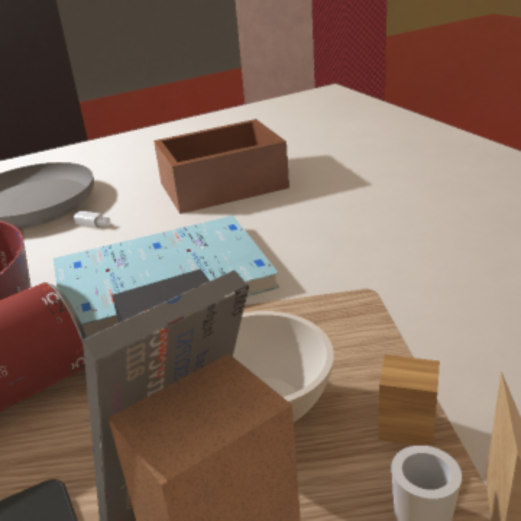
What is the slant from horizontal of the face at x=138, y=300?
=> 0 deg
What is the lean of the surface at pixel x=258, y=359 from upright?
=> 34 deg
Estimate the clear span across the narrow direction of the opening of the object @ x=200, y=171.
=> 7.6 cm
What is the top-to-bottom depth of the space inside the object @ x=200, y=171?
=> 4.5 cm
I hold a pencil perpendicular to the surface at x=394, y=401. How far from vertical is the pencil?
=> 90 deg
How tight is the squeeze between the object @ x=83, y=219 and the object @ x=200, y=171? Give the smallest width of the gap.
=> 7.0 cm
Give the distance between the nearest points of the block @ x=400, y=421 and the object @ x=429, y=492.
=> 2.8 cm
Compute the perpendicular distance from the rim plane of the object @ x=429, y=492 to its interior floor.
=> 2.8 cm
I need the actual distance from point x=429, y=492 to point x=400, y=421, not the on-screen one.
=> 6.1 cm
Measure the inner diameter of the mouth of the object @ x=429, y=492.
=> 2.2 cm
